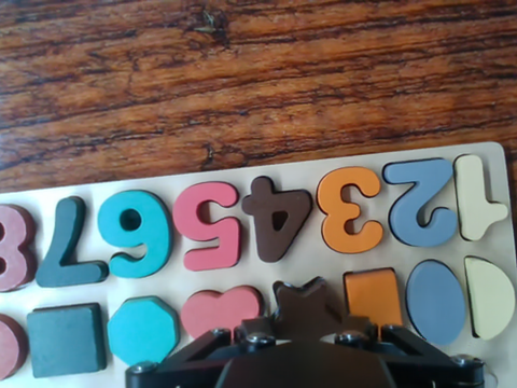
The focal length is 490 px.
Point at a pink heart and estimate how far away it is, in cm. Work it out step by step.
Location: (213, 310)
Opposite edges: (181, 317), (260, 305)
Size in the image = sqrt((260 - 181)**2 + (317 - 305)**2) = 80 px
Actual size ~ 4.0 cm
Distance from the camera = focal length * actual size / size in the image = 490 * 4.0 / 80 = 24.5 cm
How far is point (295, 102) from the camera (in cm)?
26.9
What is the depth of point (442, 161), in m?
0.26
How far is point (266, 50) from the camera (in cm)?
26.8
